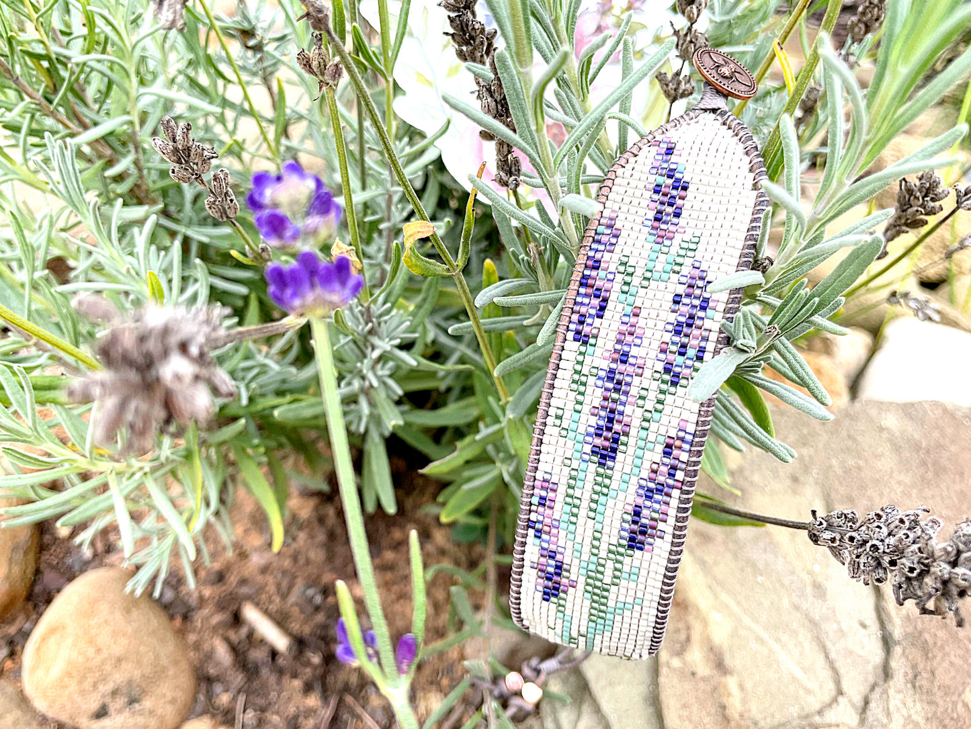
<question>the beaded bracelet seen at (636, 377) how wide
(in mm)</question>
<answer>33</answer>
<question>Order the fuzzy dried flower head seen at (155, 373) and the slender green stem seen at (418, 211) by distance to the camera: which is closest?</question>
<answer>fuzzy dried flower head</answer>
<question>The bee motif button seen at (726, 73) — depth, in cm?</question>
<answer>17.1</answer>
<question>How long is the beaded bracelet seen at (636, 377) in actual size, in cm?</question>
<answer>12.4</answer>
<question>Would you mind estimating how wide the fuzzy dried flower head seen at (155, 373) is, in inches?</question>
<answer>0.9</answer>
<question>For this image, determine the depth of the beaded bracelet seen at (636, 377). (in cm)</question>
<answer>16.8</answer>
